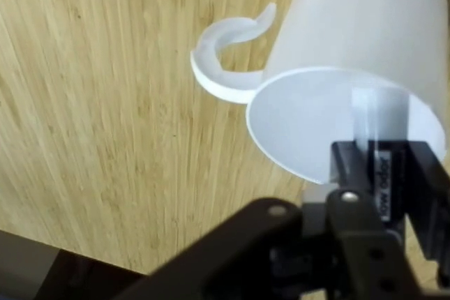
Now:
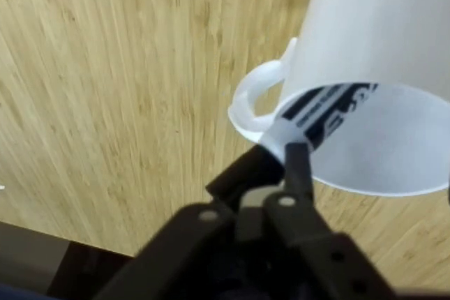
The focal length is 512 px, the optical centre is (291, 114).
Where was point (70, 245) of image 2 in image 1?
[58, 253]
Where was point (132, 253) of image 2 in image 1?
[122, 263]
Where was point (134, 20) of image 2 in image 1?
[139, 20]
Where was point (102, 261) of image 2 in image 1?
[91, 273]
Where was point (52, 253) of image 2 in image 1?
[40, 262]
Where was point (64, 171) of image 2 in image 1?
[58, 174]
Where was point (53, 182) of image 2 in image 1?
[46, 185]
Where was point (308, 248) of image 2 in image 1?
on the gripper
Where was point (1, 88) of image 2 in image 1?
[1, 85]
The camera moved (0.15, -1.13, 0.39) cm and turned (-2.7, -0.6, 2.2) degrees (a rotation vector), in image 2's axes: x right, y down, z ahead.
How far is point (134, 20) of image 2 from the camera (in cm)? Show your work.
Same point in image 1: (139, 20)
Lens distortion: small
Corrected for the turn = (139, 20) rotated by (2.7, 0.6, -2.2) degrees = (139, 1)
Shift in y = 1 - 20 = -19 px
Pixels from centre = 1 - 114 = -113 px
Depth = (focal length * move down - pixels from centre * move ahead) / shift = (512 * (-1.13) - (-113) * 0.39) / (-19) = (-578.56 - (-44.07)) / (-19) = -534.49 / (-19) = 28.1 cm
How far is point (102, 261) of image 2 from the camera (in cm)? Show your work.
Same point in image 1: (91, 273)
Lens distortion: small
Corrected for the turn = (91, 273) rotated by (2.7, 0.6, -2.2) degrees = (106, 254)
Shift in y = 254 - 261 = -7 px, too small to triangulate
Depth ≈ 93.7 cm
